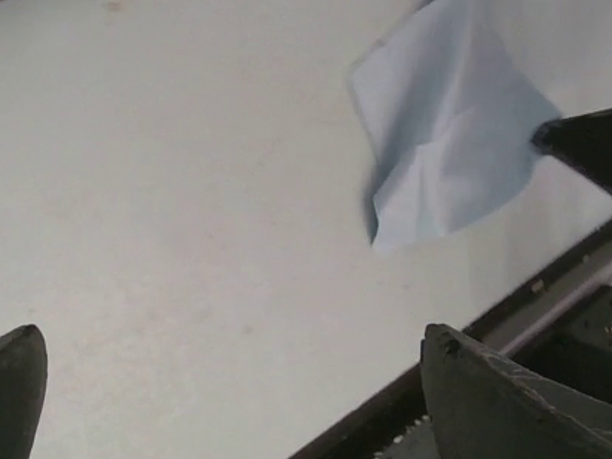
In the actual world, the spot at column 602, row 248 is how far from the spot at column 300, row 337?
[A] 60.0 cm
[B] 33.5 cm

[B]

Which is closer: the spot at column 60, row 28, the spot at column 181, row 128?
[A] the spot at column 181, row 128
[B] the spot at column 60, row 28

[B]

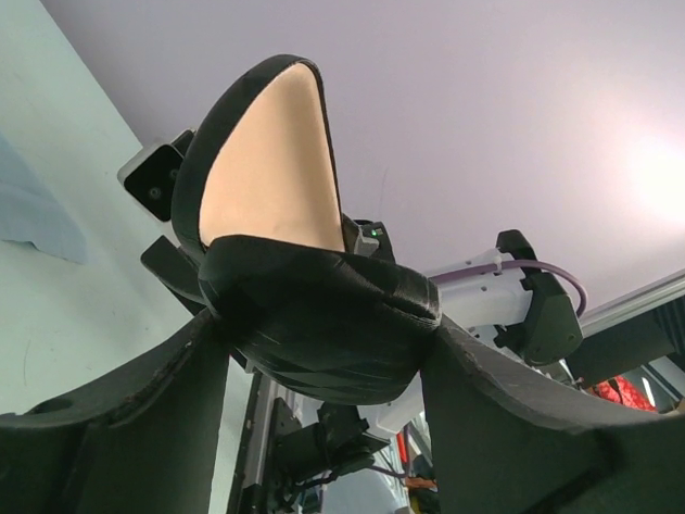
In the actual world, the spot at column 53, row 154 is how far from the spot at column 663, row 370?
[A] 302.1 cm
[B] 483.5 cm

[B]

Which is closer: the spot at column 603, row 314, the spot at column 342, row 345?
[A] the spot at column 342, row 345
[B] the spot at column 603, row 314

[A]

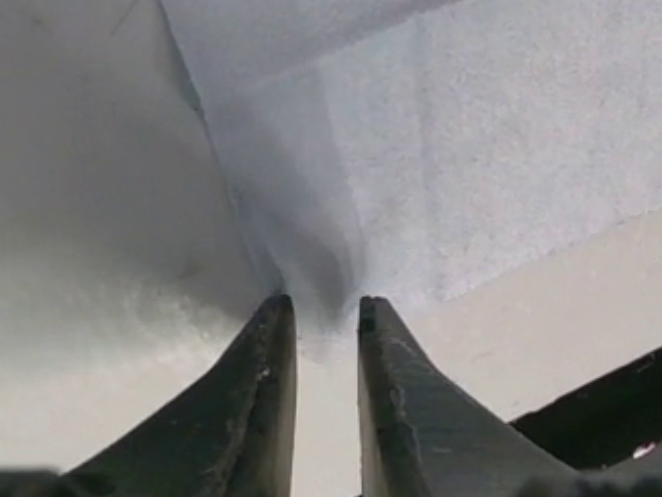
In the actual world, the spot at column 323, row 487 is how far from the spot at column 264, row 426?
[A] 19.6 cm
[B] 3.1 cm
[C] 5.7 cm
[D] 10.6 cm

[D]

Which is closer: the spot at column 264, row 426, the spot at column 323, row 487?
[A] the spot at column 323, row 487
[B] the spot at column 264, row 426

[B]

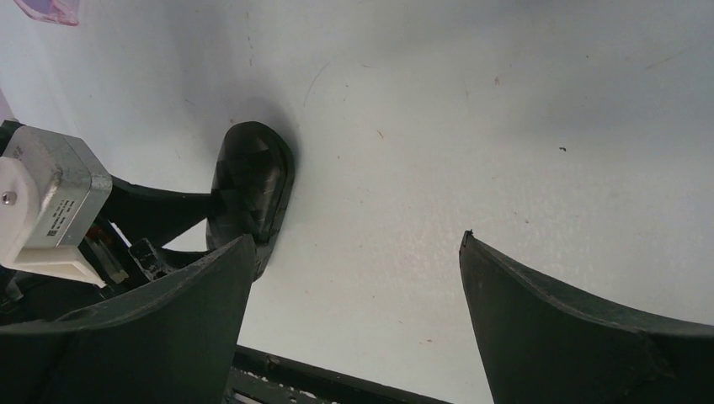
In the actual world, the spot at column 466, row 58 is how far from the spot at column 455, row 184?
[A] 6.9 cm
[B] 3.5 cm
[C] 13.8 cm

[A]

Which is closer: the spot at column 466, row 58, the spot at column 459, row 282?
[A] the spot at column 459, row 282
[B] the spot at column 466, row 58

[B]

